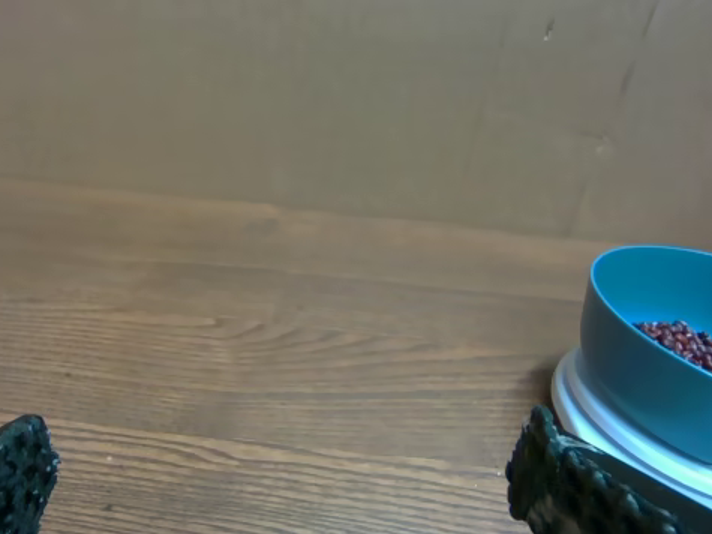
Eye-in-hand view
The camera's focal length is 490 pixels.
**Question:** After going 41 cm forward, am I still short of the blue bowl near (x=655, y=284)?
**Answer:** no

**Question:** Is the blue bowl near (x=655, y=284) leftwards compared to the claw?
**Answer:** no

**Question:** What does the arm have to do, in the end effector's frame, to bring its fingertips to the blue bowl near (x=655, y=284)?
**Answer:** right 26.4 cm / down 9.0 cm / forward 24.0 cm

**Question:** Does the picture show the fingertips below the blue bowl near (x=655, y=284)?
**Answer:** yes

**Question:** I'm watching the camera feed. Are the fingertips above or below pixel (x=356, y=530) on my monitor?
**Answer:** above

